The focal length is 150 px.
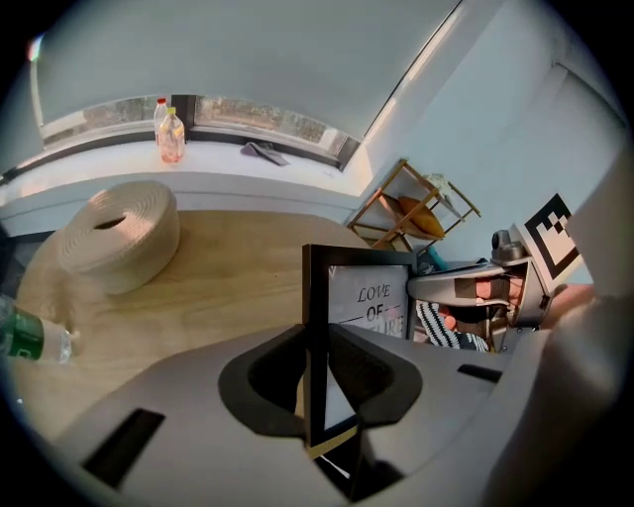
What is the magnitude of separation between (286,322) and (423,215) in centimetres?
109.4

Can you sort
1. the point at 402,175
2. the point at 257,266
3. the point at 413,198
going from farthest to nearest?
the point at 413,198
the point at 402,175
the point at 257,266

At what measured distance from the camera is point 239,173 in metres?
0.541

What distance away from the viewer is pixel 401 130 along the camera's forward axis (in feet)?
1.995

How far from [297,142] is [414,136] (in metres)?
0.695

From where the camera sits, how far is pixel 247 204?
0.676 m

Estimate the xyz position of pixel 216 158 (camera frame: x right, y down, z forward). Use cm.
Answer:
(-45.9, -41.9, 53.6)

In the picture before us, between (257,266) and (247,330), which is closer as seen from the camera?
(247,330)

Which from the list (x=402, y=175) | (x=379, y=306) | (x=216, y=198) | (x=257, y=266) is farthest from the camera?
(x=402, y=175)

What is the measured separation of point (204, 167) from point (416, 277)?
2.490 ft

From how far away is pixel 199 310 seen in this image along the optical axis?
19.8 centimetres

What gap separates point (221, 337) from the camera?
7.63 inches

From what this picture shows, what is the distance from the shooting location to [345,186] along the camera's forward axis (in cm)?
88.5

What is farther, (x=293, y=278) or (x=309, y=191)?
(x=309, y=191)

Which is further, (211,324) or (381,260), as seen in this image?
(211,324)

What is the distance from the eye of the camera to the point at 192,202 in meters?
0.546

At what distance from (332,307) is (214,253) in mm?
261

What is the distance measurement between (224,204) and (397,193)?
42.62 inches

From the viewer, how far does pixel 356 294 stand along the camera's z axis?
12.7cm

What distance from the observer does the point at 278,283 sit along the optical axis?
0.289 meters

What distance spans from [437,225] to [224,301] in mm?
1294

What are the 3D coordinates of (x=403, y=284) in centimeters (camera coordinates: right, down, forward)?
(9.4, 3.6, 15.0)

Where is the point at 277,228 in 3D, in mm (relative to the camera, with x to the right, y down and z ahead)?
(-101, -59, 364)
